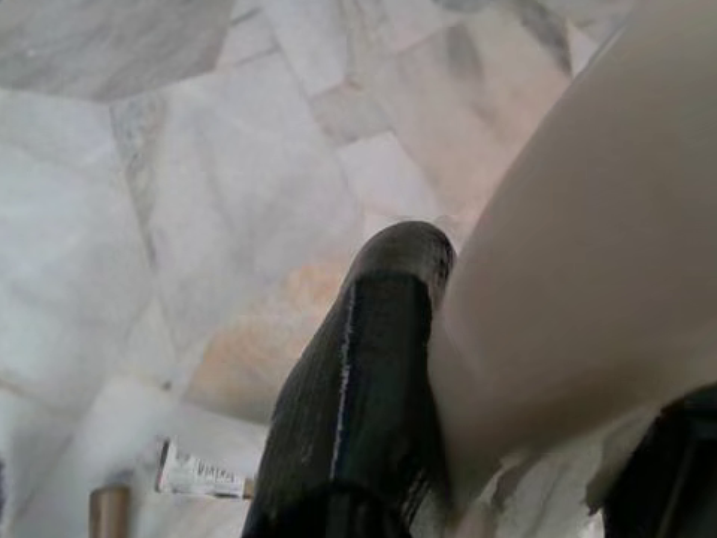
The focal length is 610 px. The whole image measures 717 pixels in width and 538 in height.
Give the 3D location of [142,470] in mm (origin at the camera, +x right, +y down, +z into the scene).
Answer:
(-258, 241, 764)

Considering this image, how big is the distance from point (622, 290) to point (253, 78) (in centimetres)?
102.1

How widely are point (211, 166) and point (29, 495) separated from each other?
496 millimetres

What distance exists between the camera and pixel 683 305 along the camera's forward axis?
0.088 m

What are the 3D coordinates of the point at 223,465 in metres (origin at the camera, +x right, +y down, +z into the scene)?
(-0.149, 0.219, 0.704)

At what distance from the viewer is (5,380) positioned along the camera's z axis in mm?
818

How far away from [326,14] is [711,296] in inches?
44.39

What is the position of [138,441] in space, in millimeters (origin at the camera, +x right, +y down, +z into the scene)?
(-269, 211, 779)

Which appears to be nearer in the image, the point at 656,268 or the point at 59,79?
the point at 656,268

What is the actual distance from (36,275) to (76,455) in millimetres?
267

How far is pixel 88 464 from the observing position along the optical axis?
768 mm

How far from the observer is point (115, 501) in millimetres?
717

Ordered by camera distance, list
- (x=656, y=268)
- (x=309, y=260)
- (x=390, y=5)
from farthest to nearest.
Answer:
(x=390, y=5), (x=309, y=260), (x=656, y=268)

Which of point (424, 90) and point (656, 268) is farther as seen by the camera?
point (424, 90)

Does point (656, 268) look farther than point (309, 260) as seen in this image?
No

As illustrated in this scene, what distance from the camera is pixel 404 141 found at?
0.972m

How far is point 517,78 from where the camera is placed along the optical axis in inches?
40.66

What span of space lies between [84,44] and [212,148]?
33.5 cm

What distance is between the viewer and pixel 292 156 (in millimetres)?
963

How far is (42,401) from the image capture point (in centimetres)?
80.5

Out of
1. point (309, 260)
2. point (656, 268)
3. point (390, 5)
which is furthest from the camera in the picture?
point (390, 5)

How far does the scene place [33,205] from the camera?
0.930 metres

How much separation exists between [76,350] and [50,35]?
1.959 feet
